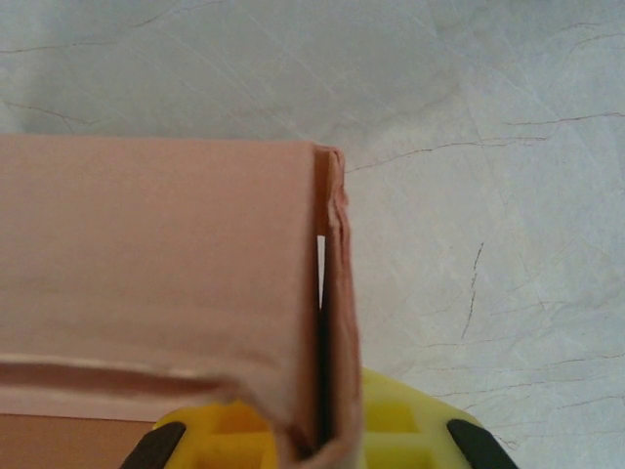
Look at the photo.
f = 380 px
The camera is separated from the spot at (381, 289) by 17 centimetres.
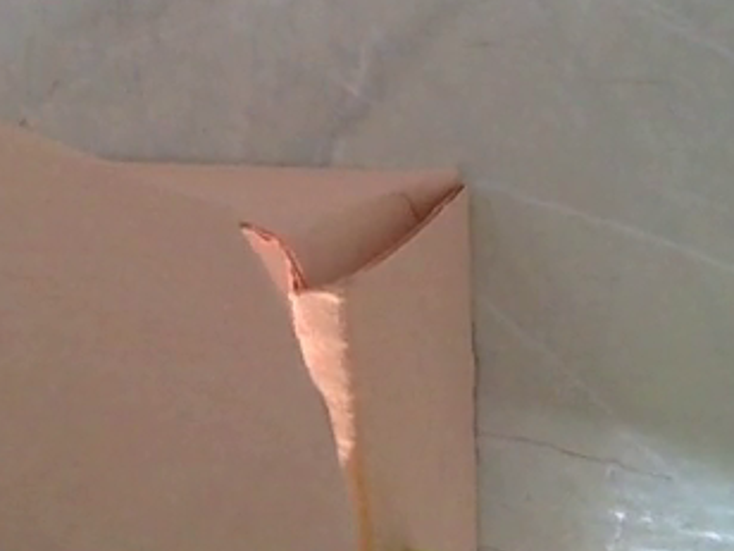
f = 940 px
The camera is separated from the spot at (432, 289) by 10 centimetres.
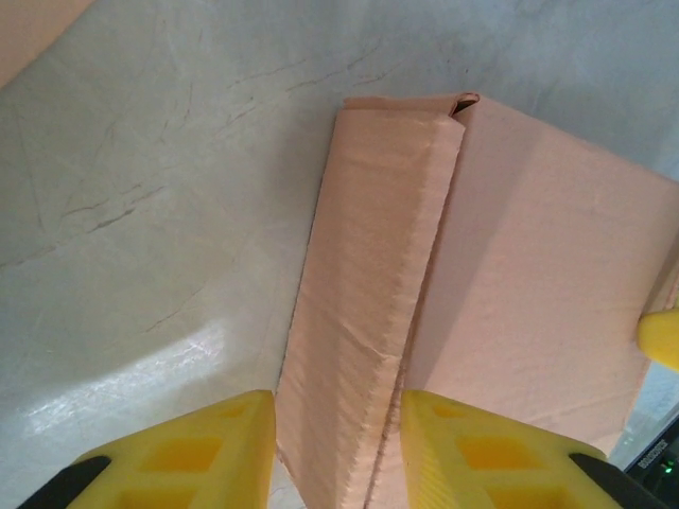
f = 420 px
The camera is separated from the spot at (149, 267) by 10 centimetres.
